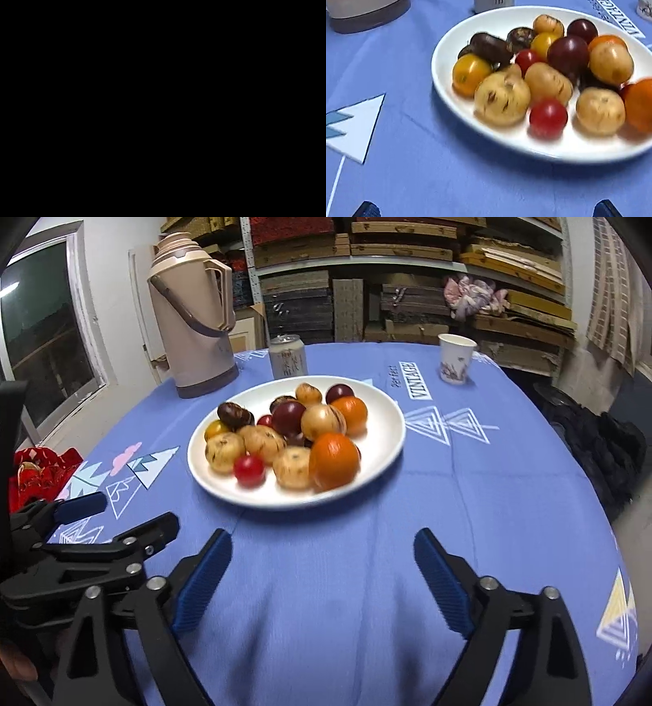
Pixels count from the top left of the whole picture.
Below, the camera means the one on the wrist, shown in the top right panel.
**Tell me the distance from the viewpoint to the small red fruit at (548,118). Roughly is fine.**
About 21 centimetres from the camera.

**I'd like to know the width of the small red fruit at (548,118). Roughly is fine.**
I'd say 3 centimetres.

